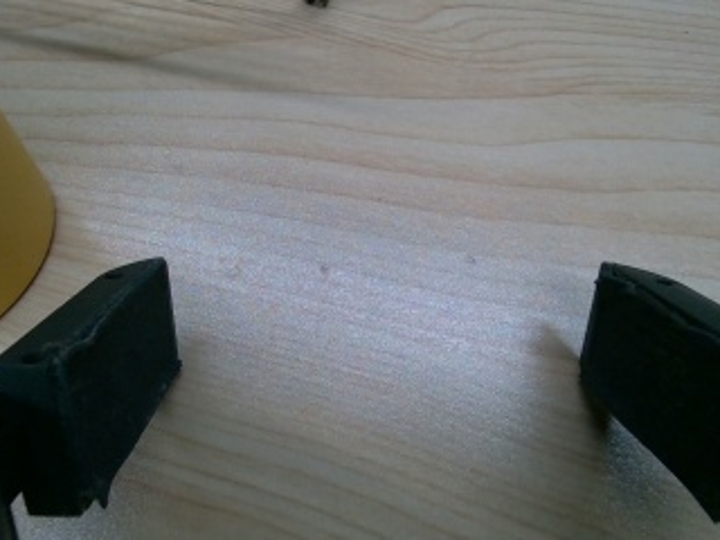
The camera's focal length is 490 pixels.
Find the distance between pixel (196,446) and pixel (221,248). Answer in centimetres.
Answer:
4.3 centimetres.
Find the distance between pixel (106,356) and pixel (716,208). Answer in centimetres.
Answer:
13.6 centimetres.
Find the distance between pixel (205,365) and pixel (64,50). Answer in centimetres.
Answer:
10.7 centimetres.
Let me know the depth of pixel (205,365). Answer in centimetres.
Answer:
9.8 centimetres.
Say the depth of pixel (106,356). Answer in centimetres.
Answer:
6.6 centimetres.
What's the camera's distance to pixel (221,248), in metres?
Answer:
0.111 metres.
